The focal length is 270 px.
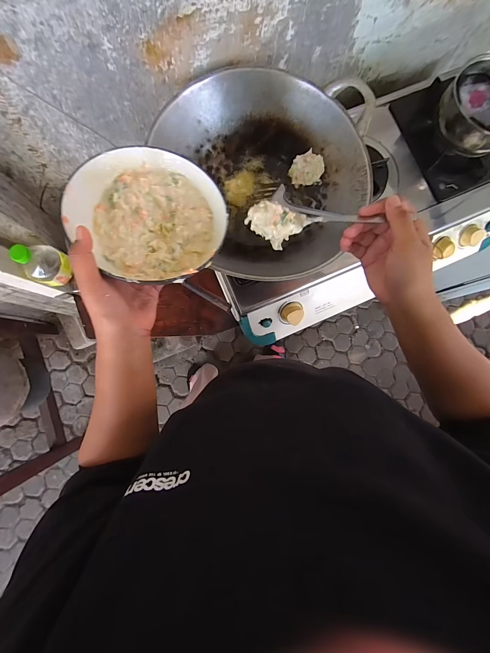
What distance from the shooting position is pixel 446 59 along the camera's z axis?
0.694 metres

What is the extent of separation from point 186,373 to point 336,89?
126.9cm

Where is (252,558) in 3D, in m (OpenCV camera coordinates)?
(0.009, 0.290, 0.341)

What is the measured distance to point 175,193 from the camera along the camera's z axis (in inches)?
13.57

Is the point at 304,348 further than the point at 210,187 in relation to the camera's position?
Yes

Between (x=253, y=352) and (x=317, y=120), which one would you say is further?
(x=253, y=352)

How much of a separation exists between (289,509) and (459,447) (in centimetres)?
21.7

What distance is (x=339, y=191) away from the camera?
51.4cm

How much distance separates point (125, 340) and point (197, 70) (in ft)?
1.634

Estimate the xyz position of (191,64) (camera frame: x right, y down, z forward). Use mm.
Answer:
(-92, -447, 465)

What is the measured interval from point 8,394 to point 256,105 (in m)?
1.145

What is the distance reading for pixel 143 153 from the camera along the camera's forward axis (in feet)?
1.084

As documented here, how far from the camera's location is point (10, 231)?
1.726 ft

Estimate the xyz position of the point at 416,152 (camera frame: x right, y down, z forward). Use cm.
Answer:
(40.2, -40.8, 64.1)

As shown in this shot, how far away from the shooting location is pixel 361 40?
21.36 inches

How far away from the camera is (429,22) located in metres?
0.565

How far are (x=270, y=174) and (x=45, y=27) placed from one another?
376 mm

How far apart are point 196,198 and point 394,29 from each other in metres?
0.601

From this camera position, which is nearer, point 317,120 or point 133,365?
point 133,365

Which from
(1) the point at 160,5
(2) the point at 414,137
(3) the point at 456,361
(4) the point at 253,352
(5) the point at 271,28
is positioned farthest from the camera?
(4) the point at 253,352

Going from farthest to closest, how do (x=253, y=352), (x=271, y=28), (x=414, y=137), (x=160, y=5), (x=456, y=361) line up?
(x=253, y=352)
(x=414, y=137)
(x=271, y=28)
(x=160, y=5)
(x=456, y=361)

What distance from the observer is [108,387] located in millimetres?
316

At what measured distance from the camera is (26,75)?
395 millimetres
